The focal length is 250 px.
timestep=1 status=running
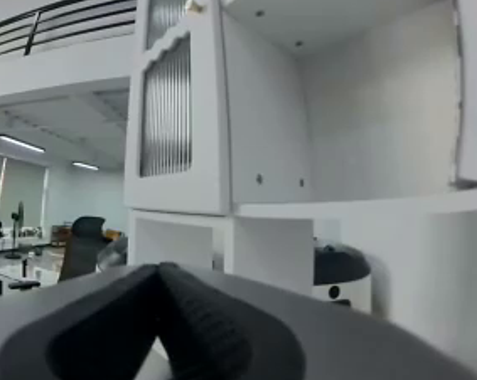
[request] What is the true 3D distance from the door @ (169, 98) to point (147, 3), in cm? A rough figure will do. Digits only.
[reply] 32
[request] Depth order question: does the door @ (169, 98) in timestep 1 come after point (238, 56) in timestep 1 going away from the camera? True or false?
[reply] True
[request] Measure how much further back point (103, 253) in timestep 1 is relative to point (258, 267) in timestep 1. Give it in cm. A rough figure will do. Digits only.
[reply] 73
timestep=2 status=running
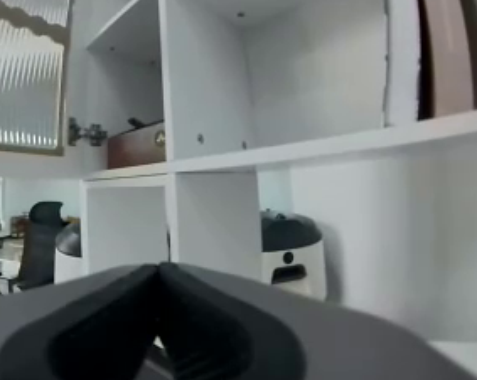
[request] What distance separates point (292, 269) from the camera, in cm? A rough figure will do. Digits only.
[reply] 114
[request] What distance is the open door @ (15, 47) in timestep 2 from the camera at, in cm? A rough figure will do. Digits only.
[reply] 31
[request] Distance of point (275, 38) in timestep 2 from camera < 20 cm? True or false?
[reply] False
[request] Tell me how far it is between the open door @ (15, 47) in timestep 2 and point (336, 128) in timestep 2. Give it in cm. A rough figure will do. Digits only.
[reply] 63
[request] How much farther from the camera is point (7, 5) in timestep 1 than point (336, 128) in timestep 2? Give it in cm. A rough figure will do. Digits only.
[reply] 147
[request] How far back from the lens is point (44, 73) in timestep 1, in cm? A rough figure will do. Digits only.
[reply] 182
